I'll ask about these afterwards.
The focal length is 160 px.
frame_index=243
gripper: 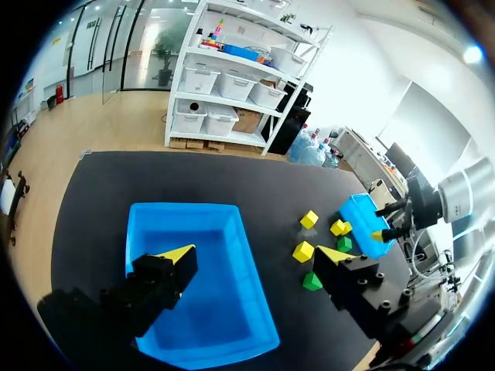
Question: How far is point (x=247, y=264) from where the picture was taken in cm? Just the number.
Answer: 21.2

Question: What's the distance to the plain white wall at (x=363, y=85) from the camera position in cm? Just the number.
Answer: 186.5

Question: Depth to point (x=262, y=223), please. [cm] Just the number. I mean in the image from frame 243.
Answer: 35.0

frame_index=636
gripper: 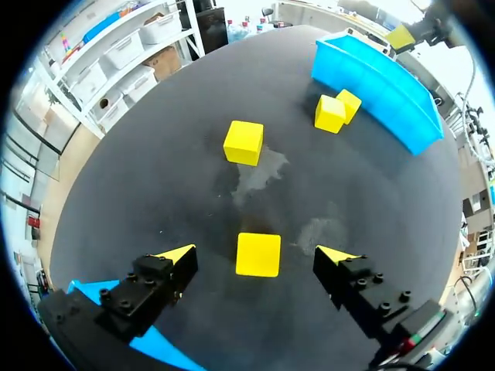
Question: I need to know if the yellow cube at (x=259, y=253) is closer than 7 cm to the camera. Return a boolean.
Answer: false

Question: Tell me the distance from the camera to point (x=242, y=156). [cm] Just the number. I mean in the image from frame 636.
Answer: 14.8

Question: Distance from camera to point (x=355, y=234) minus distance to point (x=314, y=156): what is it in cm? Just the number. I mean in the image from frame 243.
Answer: -126.4

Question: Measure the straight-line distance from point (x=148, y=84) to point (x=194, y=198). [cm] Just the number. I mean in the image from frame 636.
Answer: 135.4

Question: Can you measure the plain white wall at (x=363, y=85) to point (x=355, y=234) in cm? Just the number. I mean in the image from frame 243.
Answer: 281.5

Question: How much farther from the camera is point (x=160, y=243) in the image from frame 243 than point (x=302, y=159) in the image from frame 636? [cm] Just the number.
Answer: 6.6

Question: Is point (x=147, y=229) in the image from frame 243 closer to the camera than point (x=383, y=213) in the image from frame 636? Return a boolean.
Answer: false

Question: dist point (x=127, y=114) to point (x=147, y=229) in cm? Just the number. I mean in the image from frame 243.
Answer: 219.7

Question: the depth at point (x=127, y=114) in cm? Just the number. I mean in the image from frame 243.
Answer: 146.9

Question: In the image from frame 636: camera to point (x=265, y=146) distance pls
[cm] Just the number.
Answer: 16.7

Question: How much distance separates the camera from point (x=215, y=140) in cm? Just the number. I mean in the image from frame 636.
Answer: 17.1

